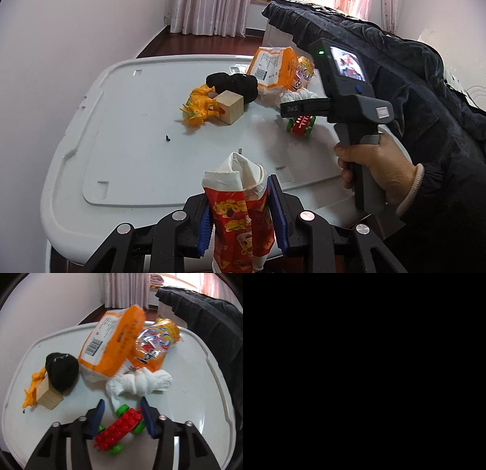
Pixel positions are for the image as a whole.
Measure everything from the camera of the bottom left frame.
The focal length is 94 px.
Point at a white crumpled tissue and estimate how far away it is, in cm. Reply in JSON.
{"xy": [140, 382], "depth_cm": 10.8}
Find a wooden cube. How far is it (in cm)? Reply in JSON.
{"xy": [48, 395], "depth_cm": 10.3}
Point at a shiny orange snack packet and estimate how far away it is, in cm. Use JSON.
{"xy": [157, 343], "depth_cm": 13.9}
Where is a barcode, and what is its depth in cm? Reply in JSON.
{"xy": [93, 347], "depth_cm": 12.8}
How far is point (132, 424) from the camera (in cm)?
8.7
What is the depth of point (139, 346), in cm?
13.5
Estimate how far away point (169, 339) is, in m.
0.145
